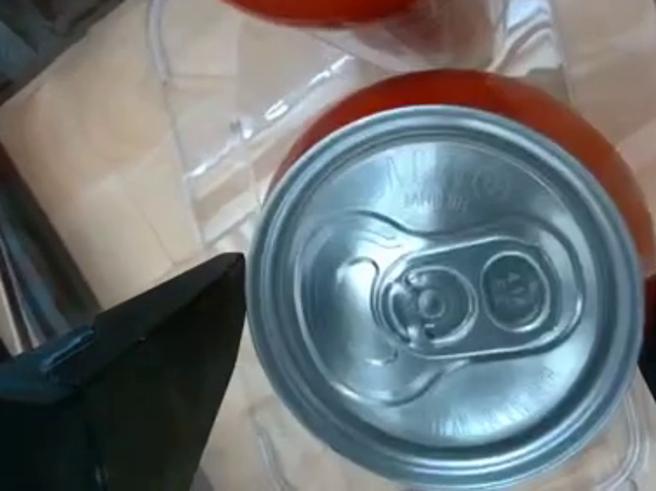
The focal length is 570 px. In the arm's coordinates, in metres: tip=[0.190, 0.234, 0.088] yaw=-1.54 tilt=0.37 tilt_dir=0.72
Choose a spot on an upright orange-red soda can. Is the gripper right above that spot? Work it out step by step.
Upright orange-red soda can: pixel (455, 298)
Spot straight below the gripper: (415, 282)
Offset right in the image ≈ 0.010 m
Offset up in the image ≈ 0.004 m
Image right, in the arm's axes = (cos(yaw), sin(yaw)) = (cos(-1.54), sin(-1.54)) = (0.031, -1.000)
Image up, in the arm's axes = (-sin(yaw), cos(yaw)) = (1.000, 0.031)
Move = offset right · image right + offset up · image up = 0.010 · (0.031, -1.000) + 0.004 · (1.000, 0.031) = (0.004, -0.010) m
Goal = tip + move = (0.190, 0.234) + (0.004, -0.010) = (0.194, 0.224) m
Length of the move = √(0.004² + (-0.010)²) = 0.011 m
Lined up (within 0.02 m)? 0.011 < 0.02, so yes
